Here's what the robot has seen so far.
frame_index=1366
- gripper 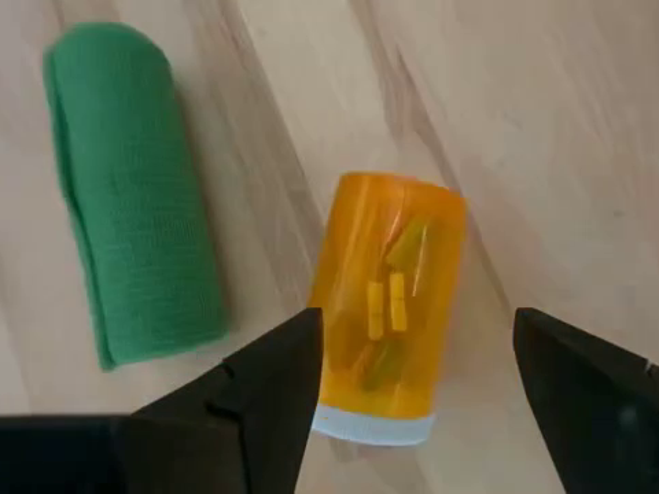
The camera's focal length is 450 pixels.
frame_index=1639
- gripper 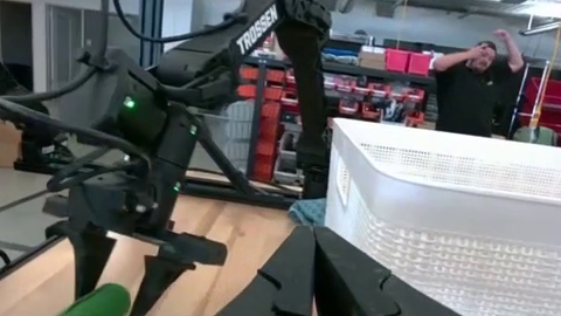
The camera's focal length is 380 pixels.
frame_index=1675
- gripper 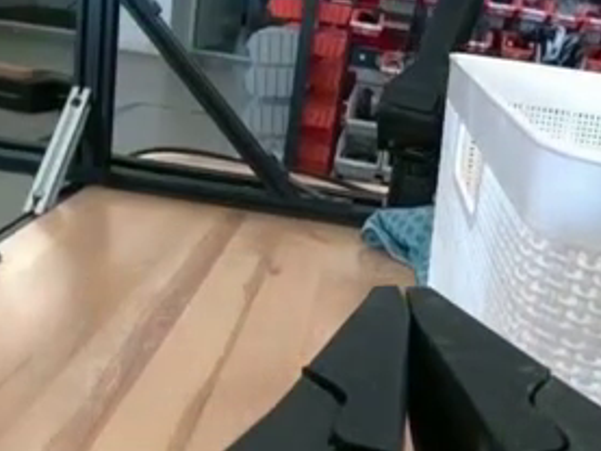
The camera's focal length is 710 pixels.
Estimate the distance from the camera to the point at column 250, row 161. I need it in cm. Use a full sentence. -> From the lens, the point at column 250, row 161 is about 75.1 centimeters away.
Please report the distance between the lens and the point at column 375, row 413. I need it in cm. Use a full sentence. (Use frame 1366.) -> Measured from the camera, the point at column 375, row 413 is 10.6 centimeters away.
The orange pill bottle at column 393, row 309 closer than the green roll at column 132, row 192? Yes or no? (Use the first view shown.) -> yes
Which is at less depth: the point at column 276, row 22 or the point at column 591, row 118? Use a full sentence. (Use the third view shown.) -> Of the point at column 276, row 22 and the point at column 591, row 118, the one in front from the camera's view is the point at column 591, row 118.
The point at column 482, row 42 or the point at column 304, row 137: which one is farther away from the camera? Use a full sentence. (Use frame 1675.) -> Of the point at column 482, row 42 and the point at column 304, row 137, the one sitting further away is the point at column 304, row 137.
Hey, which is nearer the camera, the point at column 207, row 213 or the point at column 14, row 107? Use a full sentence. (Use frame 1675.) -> Of the point at column 207, row 213 and the point at column 14, row 107, the shallower in depth is the point at column 207, row 213.
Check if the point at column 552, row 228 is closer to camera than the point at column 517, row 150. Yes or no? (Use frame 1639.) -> yes
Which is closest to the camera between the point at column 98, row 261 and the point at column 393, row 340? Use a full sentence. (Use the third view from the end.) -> Looking at the point at column 98, row 261 and the point at column 393, row 340, what sits nearer the lens is the point at column 393, row 340.
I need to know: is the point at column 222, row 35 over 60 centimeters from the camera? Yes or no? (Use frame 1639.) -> no
